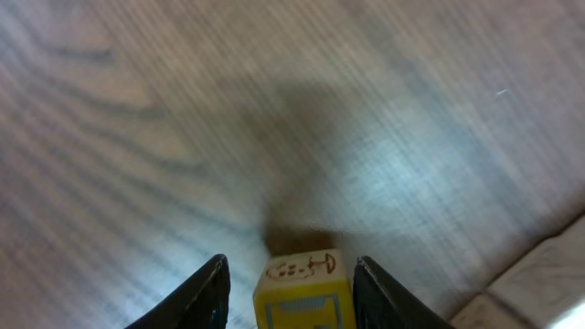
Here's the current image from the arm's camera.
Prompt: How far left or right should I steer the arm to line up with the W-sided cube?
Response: Right 0.004 metres

